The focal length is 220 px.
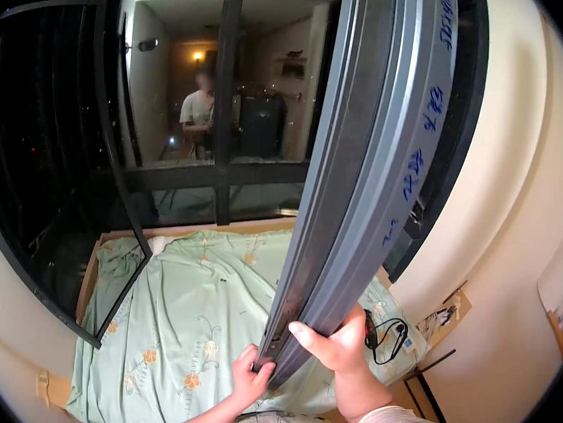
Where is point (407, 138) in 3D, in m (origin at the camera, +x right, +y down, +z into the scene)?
(0.073, -0.041, 0.104)

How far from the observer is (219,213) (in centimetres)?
107.8

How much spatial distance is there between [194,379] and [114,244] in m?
0.784

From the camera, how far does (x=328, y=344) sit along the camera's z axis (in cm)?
19.6

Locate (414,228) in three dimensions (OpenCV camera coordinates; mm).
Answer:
(583, 79, 824)

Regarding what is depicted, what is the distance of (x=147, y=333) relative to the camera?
61.9 cm

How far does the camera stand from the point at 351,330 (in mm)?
210

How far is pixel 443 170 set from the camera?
0.644 meters

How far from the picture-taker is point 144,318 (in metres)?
0.667

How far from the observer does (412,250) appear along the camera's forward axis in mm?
831

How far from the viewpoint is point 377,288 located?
95.4 centimetres

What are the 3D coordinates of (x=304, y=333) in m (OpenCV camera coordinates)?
(0.025, 0.127, 0.200)

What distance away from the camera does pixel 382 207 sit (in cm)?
12.7
